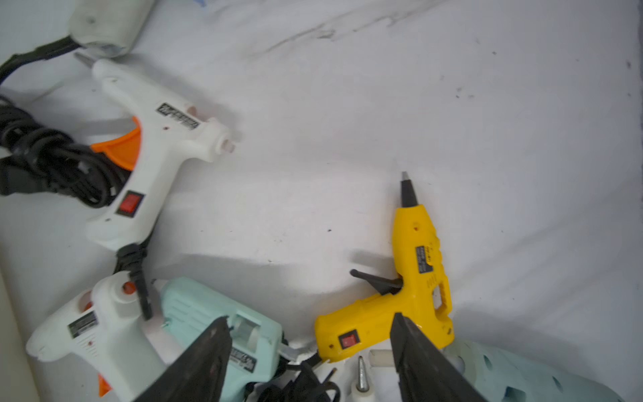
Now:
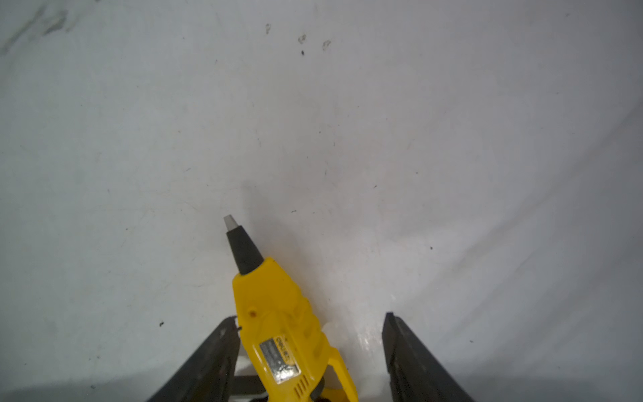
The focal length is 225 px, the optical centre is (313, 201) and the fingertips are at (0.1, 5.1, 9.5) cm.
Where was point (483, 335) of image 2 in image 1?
[520, 296]
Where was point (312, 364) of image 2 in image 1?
[439, 271]
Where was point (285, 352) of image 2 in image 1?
[429, 256]
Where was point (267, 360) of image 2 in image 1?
[417, 258]
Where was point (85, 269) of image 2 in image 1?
[295, 180]
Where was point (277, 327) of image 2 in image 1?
[428, 240]
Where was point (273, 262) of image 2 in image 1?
[423, 207]
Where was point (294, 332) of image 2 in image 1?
[434, 247]
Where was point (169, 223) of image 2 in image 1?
[356, 168]
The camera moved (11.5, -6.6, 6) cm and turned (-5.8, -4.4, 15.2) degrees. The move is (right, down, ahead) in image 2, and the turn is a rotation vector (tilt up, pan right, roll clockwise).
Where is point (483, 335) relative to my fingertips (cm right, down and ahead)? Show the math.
Same point in image 1: (520, 296)
Lens distortion: small
With the camera's turn undone = (520, 296) rotated by (5.8, 4.4, -15.2) degrees = (564, 215)
Parallax in y = 215 - 335 = -120 px
Pixels from centre = 215 - 201 = 14 px
Depth = (focal length * move down - pixels from centre * move ahead) / parallax = (225 * (-6.6) - 14 * 6) / (-120) = (-1485 - 84) / (-120) = -1569 / (-120) = 13.1 cm
Right of the camera ~ 9.9 cm
Down from the camera ~ 7.4 cm
Offset = (right, down, depth) - fingertips = (9.9, 7.4, 13.1) - (0.1, 5.1, 9.5) = (9.8, 2.3, 3.6) cm
Between the fingers? no
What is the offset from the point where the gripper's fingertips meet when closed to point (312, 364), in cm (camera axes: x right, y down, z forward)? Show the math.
Same point in image 1: (439, 271)
Lens distortion: small
With the camera's turn undone = (439, 271) rotated by (5.8, 4.4, -15.2) degrees = (472, 211)
Parallax in x = 472 - 312 = 160 px
Pixels from centre = 472 - 313 = 159 px
Depth = (focal length * move right - pixels from centre * move ahead) / parallax = (225 * 11.5 - 159 * 6) / 160 = (2587.5 - 954) / 160 = 1633.5 / 160 = 10.2 cm
Right of the camera ~ 0.0 cm
Down from the camera ~ 6.9 cm
Offset = (right, down, depth) - fingertips = (0.0, 6.9, 10.2) - (0.1, 5.1, 9.5) = (-0.1, 1.8, 0.7) cm
Between the fingers? no
